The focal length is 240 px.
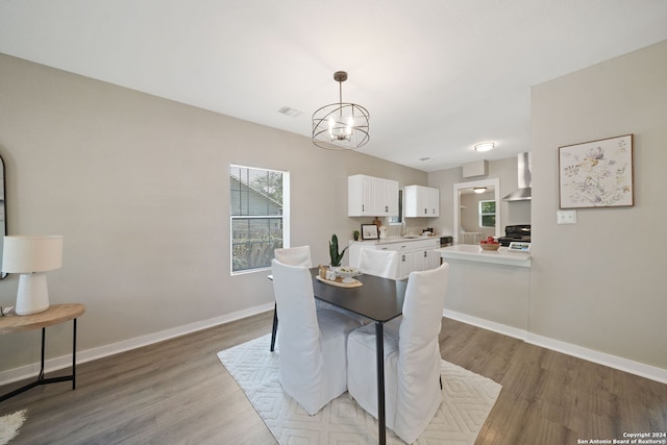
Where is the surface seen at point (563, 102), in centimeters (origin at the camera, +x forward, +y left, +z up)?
(228, -215, 112)

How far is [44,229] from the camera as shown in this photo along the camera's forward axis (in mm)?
2031

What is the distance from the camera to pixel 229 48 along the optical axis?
1.89 meters

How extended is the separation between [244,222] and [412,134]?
2.83 m

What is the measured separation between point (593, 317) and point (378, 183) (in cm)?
327

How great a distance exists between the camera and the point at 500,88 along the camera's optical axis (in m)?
2.46

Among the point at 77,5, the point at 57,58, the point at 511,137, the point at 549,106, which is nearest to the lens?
the point at 77,5

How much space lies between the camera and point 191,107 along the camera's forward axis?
9.08 ft

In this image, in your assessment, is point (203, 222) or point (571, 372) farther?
point (203, 222)

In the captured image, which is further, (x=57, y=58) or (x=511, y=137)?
(x=511, y=137)

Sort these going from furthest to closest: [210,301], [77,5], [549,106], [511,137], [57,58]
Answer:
[511,137]
[210,301]
[549,106]
[57,58]
[77,5]

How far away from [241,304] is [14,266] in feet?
6.36

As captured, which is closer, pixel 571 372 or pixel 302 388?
pixel 302 388

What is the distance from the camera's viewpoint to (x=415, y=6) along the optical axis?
4.98ft

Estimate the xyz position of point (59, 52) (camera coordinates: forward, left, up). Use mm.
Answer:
(1898, 2135, 1326)

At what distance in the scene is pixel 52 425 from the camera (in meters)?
1.51

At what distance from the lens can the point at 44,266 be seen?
1699 millimetres

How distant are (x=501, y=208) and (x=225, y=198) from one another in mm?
5299

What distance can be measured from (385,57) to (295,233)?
245 cm

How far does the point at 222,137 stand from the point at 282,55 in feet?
4.70

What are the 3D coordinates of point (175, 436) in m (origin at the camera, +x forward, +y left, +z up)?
(1.44, 0.93, -1.26)

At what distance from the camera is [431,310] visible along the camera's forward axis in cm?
137

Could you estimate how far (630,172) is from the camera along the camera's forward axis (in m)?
1.98
